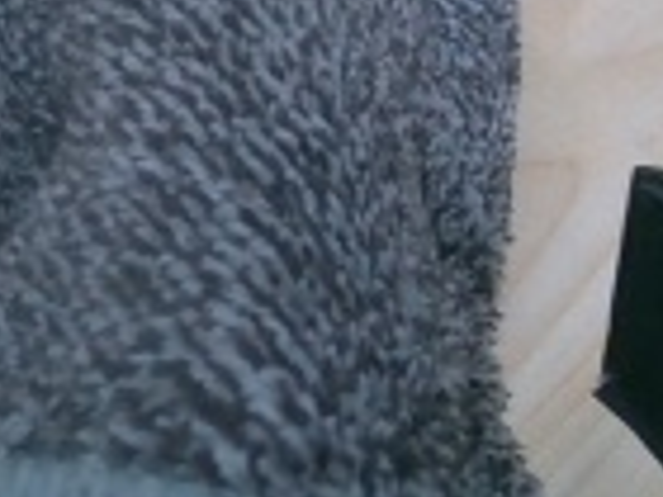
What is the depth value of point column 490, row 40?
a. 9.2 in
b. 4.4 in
b.
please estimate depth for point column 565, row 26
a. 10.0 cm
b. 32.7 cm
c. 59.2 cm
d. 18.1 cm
d.
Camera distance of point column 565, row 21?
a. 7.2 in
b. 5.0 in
a.
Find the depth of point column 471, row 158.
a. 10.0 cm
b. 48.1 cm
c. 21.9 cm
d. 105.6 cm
a.
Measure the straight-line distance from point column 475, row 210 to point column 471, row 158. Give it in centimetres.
0.5 cm
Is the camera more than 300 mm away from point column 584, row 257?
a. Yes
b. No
b.
